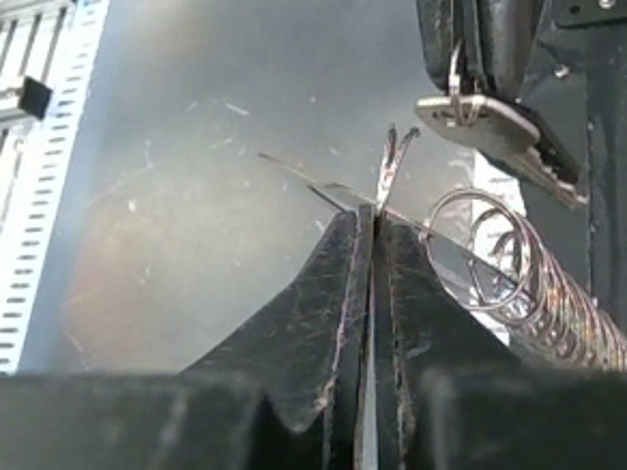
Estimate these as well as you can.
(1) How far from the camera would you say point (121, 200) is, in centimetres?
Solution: Approx. 62.9 cm.
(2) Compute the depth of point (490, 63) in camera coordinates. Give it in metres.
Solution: Approx. 0.152 m.
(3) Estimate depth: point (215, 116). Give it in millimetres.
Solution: Approx. 609 mm.
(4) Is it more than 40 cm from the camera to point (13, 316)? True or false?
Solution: True.
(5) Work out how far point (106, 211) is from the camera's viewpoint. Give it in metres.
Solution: Approx. 0.633 m.
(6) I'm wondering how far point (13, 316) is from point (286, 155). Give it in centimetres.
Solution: Approx. 24.2 cm.
